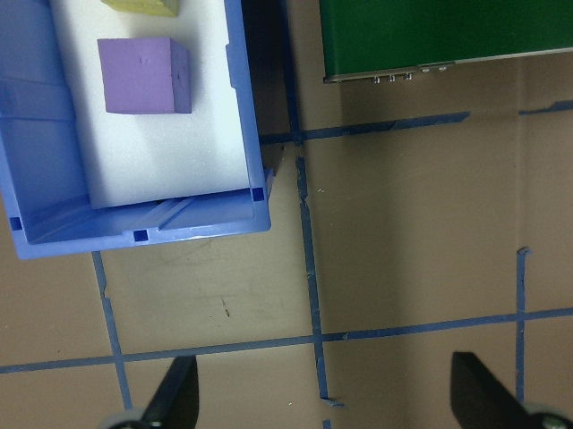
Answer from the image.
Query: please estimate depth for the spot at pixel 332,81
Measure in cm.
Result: 37.0 cm.
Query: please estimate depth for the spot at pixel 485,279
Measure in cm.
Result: 47.0 cm.
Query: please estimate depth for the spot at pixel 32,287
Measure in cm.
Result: 47.9 cm.
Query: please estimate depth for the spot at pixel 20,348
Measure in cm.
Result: 49.6 cm.
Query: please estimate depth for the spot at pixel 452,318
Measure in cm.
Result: 48.0 cm.
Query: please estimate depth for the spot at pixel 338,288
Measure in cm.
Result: 47.4 cm.
